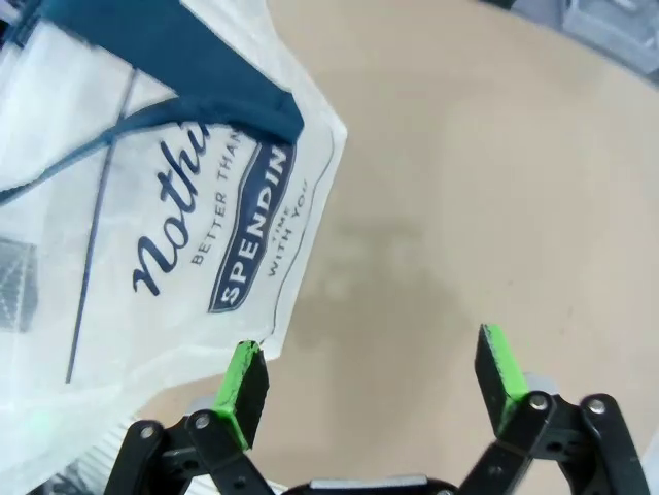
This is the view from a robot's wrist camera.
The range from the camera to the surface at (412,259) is 0.359 m.
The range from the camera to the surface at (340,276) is 0.366 m.
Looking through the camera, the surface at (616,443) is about 0.068 m away.
